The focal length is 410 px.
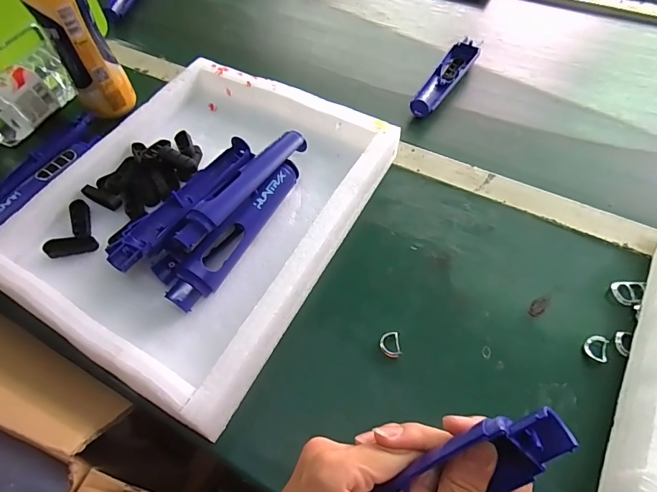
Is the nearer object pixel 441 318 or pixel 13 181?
pixel 441 318

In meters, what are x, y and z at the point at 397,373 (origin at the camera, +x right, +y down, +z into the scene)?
(0.058, 0.108, 0.349)

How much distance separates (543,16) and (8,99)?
76.7 cm

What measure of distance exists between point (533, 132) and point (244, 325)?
0.42 m

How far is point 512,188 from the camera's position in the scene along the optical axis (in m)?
0.46

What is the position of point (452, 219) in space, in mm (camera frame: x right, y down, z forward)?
(130, -28, 438)

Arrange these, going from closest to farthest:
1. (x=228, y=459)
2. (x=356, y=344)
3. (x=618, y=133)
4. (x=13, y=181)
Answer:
(x=228, y=459) < (x=356, y=344) < (x=13, y=181) < (x=618, y=133)

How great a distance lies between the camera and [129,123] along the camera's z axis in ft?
1.51

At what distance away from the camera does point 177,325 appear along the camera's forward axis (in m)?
0.35

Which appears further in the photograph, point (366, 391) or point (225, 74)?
point (225, 74)

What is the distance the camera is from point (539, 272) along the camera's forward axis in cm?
40.1

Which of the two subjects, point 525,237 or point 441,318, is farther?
point 525,237

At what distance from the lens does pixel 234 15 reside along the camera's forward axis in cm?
69.1

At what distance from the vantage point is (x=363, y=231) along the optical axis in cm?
42.9

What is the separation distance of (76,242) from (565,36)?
2.368ft

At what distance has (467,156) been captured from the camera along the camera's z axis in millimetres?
513

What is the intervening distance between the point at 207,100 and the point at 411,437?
451 millimetres

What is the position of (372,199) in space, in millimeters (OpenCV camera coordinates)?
(48, -52, 453)

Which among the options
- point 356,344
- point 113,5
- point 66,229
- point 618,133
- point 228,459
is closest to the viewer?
point 228,459

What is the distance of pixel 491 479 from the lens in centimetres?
22.3

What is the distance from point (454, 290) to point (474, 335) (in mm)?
45

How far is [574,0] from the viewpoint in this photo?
26.53 inches

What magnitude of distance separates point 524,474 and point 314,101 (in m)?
0.41
